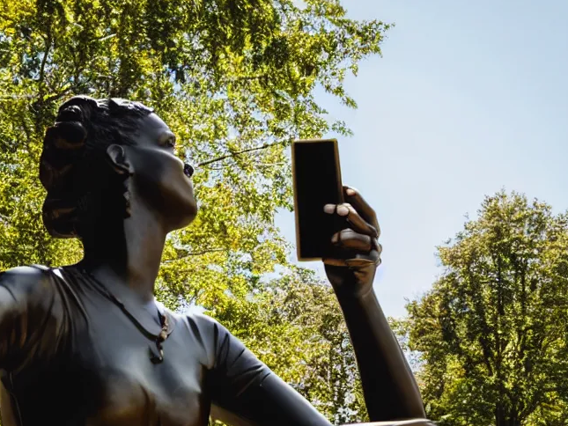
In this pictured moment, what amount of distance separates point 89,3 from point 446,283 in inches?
902

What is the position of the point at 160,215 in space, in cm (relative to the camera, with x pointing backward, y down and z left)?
(-230, 1, 38)

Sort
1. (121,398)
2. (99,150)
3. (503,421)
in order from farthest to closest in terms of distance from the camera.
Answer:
(503,421) > (99,150) > (121,398)

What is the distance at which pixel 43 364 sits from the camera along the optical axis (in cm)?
187

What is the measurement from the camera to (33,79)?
13.4 m

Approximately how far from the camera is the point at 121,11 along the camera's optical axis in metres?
13.3

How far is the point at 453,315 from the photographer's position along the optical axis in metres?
31.5

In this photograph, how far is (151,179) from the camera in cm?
227

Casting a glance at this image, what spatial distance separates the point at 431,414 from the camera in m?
33.8

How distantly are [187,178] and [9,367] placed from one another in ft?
2.67

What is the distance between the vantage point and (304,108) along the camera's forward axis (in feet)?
52.3

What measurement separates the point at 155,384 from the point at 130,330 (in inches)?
6.9

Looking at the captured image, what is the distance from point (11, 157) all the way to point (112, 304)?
1263 centimetres

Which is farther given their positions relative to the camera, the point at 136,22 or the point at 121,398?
the point at 136,22

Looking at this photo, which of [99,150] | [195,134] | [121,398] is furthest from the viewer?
[195,134]

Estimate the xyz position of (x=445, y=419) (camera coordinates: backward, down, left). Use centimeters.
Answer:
(-3070, 865, -675)

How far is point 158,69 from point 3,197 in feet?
12.5

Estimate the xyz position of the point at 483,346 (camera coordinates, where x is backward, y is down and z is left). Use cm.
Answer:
(-3067, 558, -833)

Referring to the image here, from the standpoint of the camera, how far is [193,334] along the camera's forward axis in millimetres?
2255

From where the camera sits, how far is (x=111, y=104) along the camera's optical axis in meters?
2.38

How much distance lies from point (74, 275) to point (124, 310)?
0.18 meters

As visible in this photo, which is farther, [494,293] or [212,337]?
[494,293]

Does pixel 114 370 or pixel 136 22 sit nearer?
pixel 114 370
